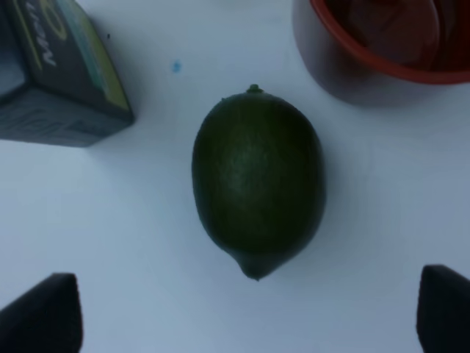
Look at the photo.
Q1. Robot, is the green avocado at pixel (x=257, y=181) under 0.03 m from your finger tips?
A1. no

